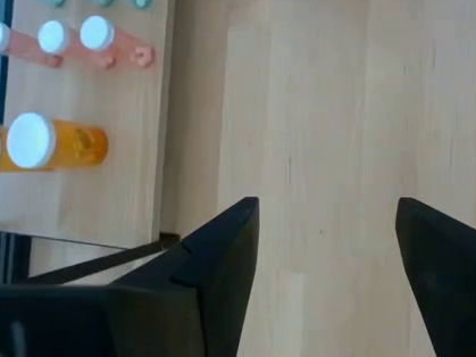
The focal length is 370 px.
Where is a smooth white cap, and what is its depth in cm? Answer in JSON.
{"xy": [98, 27], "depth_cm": 28.4}
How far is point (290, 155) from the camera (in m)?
0.348
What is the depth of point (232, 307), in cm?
7.9
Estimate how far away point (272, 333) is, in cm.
34.4
